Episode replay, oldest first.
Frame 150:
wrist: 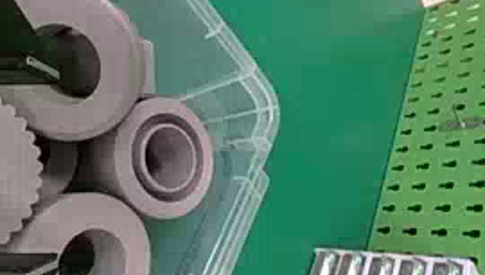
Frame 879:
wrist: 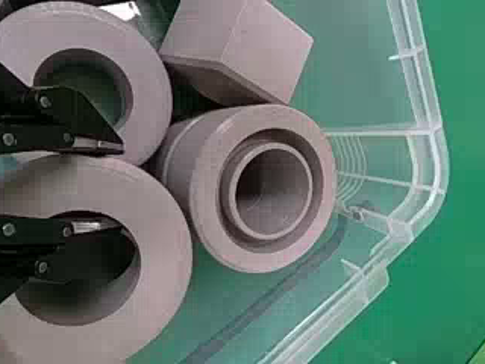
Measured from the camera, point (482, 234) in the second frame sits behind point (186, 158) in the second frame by 32 centimeters.
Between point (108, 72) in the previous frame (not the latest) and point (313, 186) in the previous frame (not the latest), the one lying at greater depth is point (313, 186) in the previous frame (not the latest).
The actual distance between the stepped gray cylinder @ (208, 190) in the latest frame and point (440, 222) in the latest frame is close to 41 centimeters.
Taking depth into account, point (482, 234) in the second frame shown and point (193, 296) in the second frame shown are 49 centimeters apart.
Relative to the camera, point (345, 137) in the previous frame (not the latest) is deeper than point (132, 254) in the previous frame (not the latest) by 46 centimeters.
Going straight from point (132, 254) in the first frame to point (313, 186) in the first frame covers 41 centimeters.
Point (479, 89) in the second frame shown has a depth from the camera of 45 centimeters.
